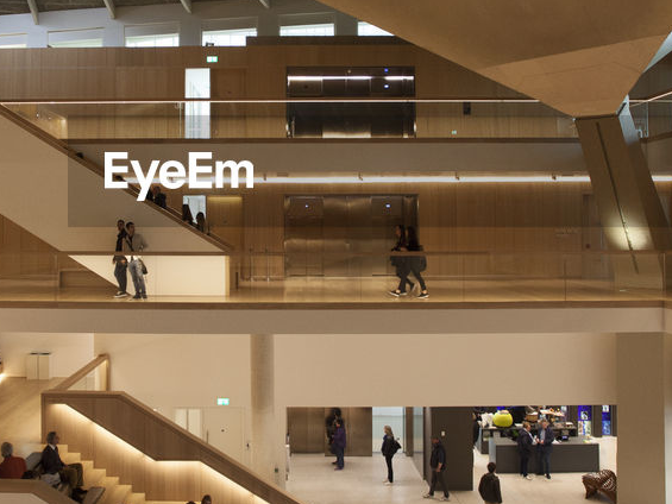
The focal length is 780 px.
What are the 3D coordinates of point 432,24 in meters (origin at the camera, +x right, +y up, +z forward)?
(0.75, 1.79, 5.98)

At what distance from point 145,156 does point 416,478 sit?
30.5 ft

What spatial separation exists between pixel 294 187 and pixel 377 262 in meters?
6.59

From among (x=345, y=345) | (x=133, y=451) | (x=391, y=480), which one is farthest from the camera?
(x=391, y=480)

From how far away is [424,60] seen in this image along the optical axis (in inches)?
760

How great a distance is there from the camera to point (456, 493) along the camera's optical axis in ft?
55.4

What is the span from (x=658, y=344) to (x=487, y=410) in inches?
267

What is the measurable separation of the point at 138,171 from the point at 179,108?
2.71 meters

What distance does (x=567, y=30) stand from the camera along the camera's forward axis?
585cm

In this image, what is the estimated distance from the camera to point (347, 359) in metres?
14.3

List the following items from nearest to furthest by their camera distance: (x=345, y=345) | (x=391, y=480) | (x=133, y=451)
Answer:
1. (x=133, y=451)
2. (x=345, y=345)
3. (x=391, y=480)

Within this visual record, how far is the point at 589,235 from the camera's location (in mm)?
17831

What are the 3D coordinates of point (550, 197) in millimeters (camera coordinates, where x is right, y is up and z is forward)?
(5112, 1352, 18962)

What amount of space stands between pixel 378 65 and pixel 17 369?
11.1 metres

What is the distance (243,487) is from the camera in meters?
12.1

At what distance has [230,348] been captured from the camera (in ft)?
48.0

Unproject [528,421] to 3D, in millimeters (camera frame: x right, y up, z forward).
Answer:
(4372, -3810, 18610)

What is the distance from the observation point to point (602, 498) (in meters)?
16.0

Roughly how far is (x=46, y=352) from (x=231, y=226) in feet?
16.5

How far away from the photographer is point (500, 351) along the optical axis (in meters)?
14.3

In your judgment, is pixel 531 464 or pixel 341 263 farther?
pixel 531 464

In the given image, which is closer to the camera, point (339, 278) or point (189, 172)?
point (339, 278)

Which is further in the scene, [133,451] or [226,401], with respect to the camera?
[226,401]
